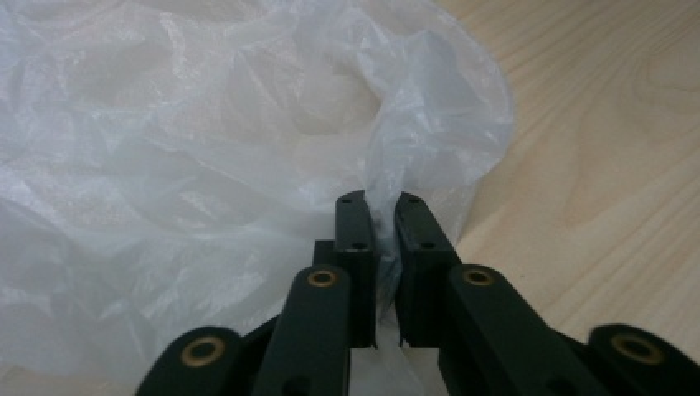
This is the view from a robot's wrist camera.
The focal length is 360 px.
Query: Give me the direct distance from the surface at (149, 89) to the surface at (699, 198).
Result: 0.202 meters
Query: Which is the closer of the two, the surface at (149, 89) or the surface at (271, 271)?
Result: the surface at (271, 271)
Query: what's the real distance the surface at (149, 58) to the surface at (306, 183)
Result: 0.087 meters
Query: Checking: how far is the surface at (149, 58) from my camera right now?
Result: 0.137 meters
